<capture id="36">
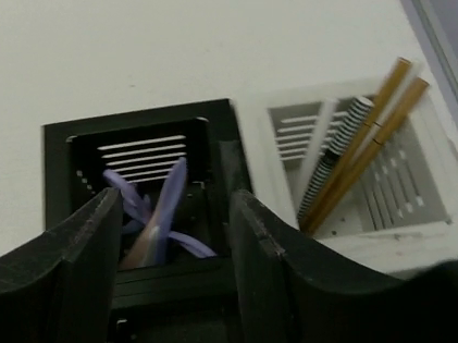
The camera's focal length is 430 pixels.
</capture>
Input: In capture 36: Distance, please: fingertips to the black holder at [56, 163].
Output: Approximately 10.1 cm
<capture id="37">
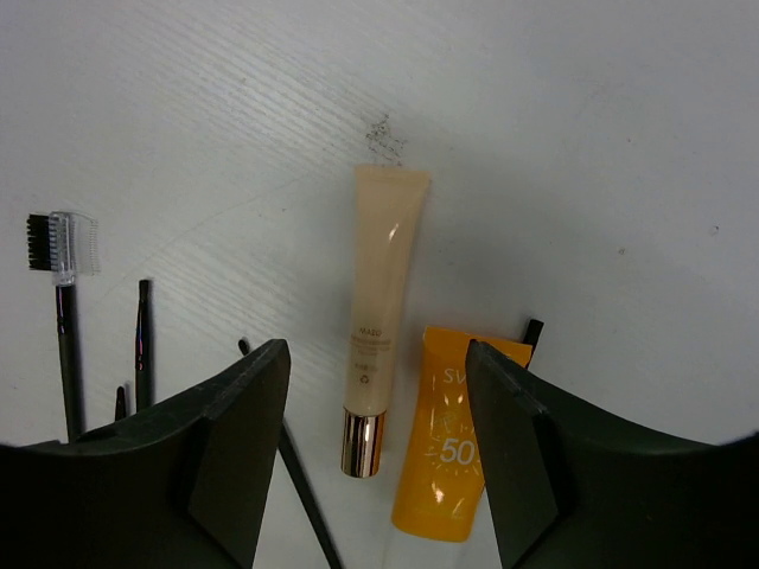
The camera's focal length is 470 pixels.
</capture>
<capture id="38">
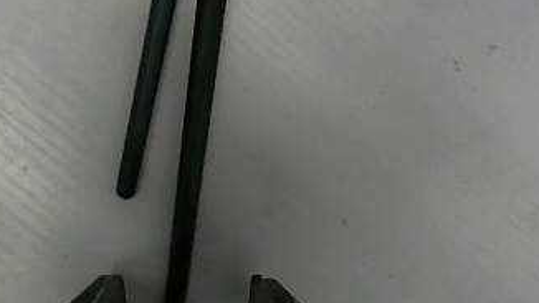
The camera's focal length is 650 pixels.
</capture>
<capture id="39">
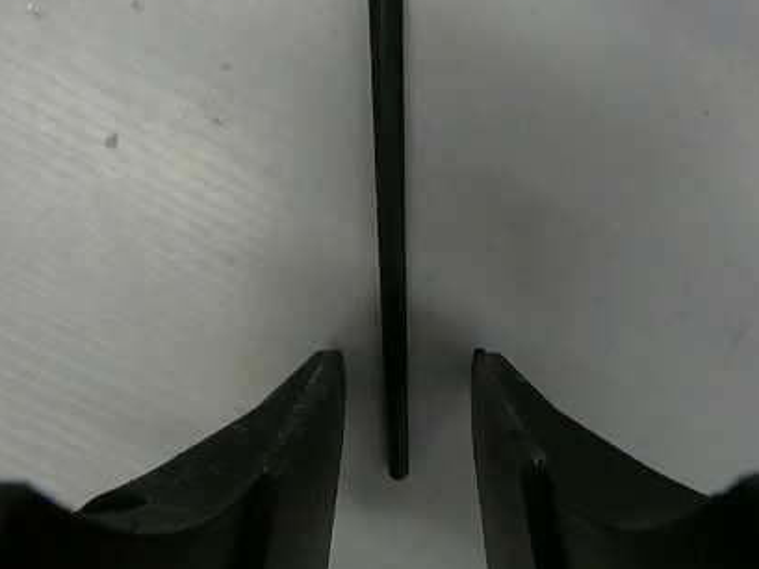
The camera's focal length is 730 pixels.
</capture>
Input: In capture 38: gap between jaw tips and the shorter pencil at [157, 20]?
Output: Approximately 6.0 cm
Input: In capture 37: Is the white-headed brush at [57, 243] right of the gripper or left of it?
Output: Left
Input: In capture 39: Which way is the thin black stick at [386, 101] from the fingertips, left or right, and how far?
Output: Left by 0.4 cm
